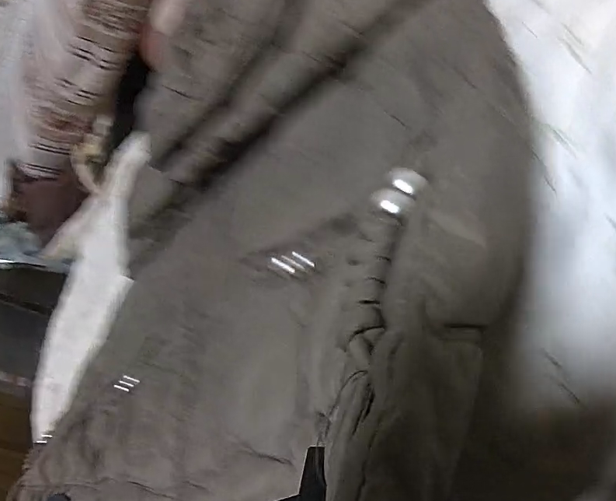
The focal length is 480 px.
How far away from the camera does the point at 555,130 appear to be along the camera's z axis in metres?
0.192

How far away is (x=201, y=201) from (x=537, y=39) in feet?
1.027

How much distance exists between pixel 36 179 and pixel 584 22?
45.16 inches

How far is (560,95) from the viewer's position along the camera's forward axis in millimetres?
196

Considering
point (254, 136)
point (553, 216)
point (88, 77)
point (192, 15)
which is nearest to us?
point (553, 216)

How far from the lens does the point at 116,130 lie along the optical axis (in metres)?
0.989

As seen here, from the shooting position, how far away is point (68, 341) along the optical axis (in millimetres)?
923

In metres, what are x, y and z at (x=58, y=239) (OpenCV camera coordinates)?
(-0.619, -0.049, 1.075)

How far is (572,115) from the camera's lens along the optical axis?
0.613ft

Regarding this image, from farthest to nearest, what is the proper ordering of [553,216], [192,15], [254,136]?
[192,15], [254,136], [553,216]

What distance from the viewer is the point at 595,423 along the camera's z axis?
0.148 metres

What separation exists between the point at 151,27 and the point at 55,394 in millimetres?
740

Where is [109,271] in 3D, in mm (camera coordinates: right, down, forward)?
(-380, 27, 859)

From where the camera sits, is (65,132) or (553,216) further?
(65,132)

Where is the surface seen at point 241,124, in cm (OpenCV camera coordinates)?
(-5.6, -10.5, 38.7)

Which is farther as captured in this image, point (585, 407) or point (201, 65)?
point (201, 65)

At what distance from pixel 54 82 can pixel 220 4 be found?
58.6 centimetres

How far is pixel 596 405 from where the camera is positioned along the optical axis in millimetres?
149

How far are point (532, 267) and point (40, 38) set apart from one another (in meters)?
1.099

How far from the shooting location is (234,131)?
39.0 centimetres

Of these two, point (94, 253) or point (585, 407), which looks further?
point (94, 253)

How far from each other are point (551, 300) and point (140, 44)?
34.99 inches

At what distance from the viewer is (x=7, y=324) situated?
1254 millimetres
